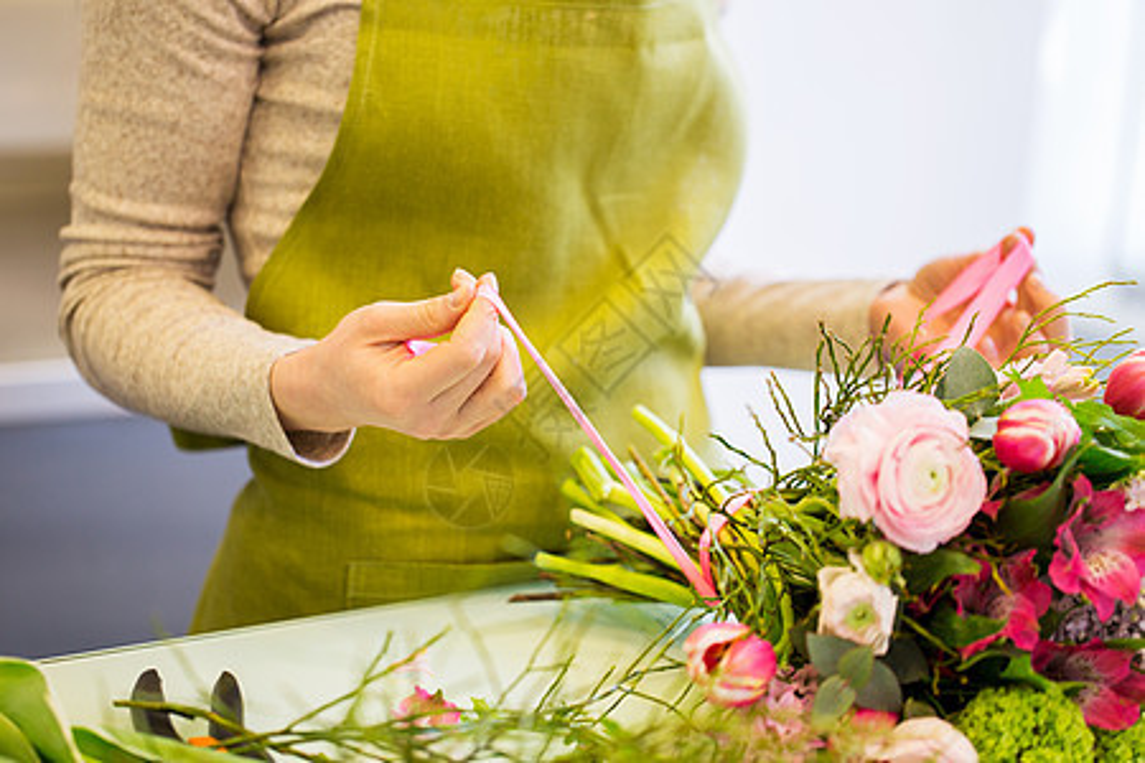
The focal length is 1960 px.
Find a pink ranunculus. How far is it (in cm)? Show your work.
Pixel: (907, 469)
Opposite edges: (853, 410), (963, 530)
Apparent span = √((963 - 853)² + (530 - 410)²) = 163 px
Real span ≈ 6.0 cm
Distance from the camera = focal length × real span / apparent span = 1960 × 6.0 / 163 = 72.1 cm
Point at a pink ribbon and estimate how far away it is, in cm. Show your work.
Pixel: (609, 459)
Opposite edges: (482, 286), (716, 601)
Apparent span = √((716 - 482)² + (601 - 286)²) = 392 px
Real span ≈ 17.4 cm
Distance from the camera = focal length × real span / apparent span = 1960 × 17.4 / 392 = 87.0 cm
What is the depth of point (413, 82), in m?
0.972
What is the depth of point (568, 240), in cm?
102.7
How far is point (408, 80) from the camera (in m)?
0.972
